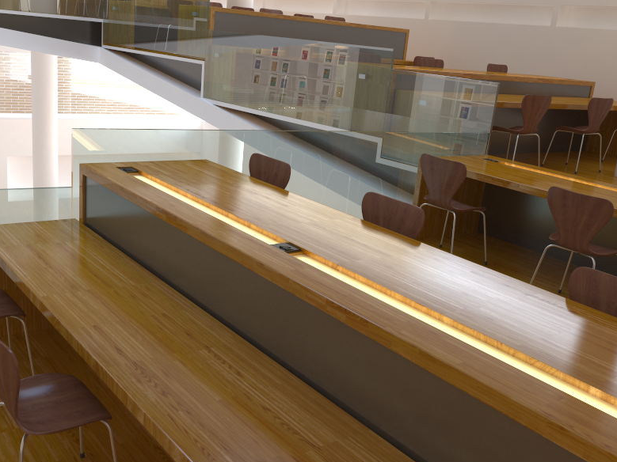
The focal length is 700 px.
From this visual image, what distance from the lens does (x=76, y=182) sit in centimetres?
379

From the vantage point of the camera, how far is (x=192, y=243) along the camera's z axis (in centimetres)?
279

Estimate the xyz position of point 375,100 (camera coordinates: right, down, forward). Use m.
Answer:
(0.59, -1.16, 6.27)

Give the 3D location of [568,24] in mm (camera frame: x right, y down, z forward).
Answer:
(3318, -2634, 9067)

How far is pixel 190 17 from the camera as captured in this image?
325 inches

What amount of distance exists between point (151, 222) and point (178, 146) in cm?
108

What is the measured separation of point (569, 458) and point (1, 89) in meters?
14.2

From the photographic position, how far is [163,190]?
3366 millimetres

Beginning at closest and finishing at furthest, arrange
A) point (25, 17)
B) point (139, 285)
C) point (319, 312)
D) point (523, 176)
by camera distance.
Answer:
1. point (319, 312)
2. point (139, 285)
3. point (523, 176)
4. point (25, 17)

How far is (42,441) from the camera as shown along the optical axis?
2.81 meters

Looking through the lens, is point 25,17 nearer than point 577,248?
No

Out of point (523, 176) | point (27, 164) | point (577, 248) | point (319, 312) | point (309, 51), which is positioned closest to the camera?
point (319, 312)

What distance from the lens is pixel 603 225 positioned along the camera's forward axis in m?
3.66

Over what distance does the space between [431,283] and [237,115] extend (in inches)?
228

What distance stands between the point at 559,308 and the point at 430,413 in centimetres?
65

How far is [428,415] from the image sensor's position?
6.03 feet

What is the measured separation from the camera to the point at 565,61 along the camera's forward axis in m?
8.89

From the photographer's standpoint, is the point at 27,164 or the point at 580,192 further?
the point at 27,164

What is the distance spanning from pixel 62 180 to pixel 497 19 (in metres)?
9.64

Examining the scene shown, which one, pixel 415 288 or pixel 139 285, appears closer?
pixel 415 288

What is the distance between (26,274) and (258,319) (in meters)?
1.11

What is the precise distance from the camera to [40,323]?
379cm

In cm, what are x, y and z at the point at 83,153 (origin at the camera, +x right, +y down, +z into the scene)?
(-121, -41, 377)
